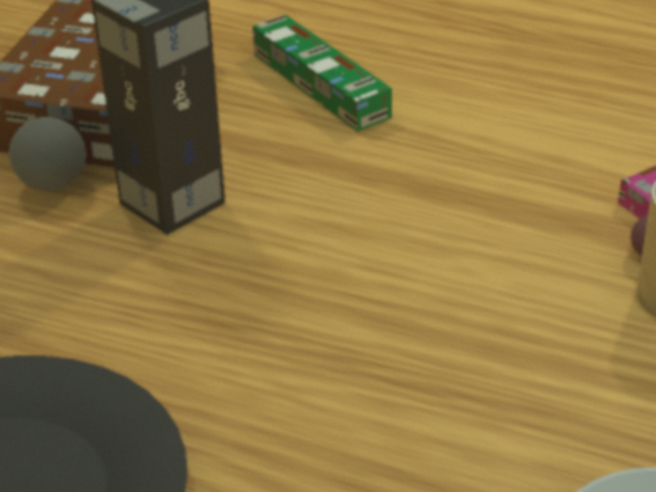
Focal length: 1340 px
The spot at 142,426 and the spot at 233,106 differ in depth, and the closer of them is the spot at 142,426.
The spot at 188,64 and the spot at 235,113 differ in depth, and the closer of them is the spot at 188,64.
Looking through the camera, the spot at 173,175 is about 1163 mm away.
The distance between the lens and the spot at 647,326 is 1082 mm.
In the real scene, the spot at 235,113 and the spot at 157,132 are separated by 231 mm, point to point.
